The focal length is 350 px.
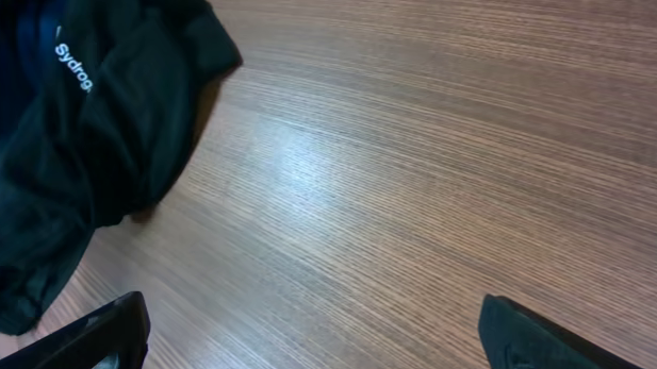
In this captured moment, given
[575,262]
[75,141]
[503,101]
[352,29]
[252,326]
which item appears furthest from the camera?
[75,141]

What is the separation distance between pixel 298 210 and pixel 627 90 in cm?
24.1

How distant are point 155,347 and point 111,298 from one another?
8.0cm

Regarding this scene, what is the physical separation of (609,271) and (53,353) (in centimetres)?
25.7

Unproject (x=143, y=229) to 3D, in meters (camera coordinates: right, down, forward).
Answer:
(-0.190, 0.046, 0.348)

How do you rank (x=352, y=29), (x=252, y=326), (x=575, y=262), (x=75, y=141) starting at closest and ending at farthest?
(x=575, y=262) < (x=252, y=326) < (x=352, y=29) < (x=75, y=141)

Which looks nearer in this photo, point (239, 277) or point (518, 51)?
point (518, 51)

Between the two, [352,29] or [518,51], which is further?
[352,29]

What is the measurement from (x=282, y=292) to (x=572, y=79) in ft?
0.853

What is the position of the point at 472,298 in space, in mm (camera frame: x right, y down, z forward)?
(93, 74, 224)

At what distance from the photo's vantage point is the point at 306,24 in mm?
341

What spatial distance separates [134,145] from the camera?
0.347 m

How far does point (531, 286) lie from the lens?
214mm

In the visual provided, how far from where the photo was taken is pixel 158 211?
34.7 cm

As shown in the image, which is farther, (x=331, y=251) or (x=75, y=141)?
(x=75, y=141)

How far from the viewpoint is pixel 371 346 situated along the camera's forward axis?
23.9cm

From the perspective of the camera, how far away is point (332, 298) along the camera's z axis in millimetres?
257

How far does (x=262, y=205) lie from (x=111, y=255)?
0.615ft

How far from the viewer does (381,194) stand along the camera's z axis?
0.265m

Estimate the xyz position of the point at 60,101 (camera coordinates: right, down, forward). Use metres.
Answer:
(-0.283, -0.088, 0.355)

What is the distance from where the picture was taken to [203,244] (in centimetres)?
31.5

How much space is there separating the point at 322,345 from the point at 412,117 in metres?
0.185

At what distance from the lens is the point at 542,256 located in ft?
0.710
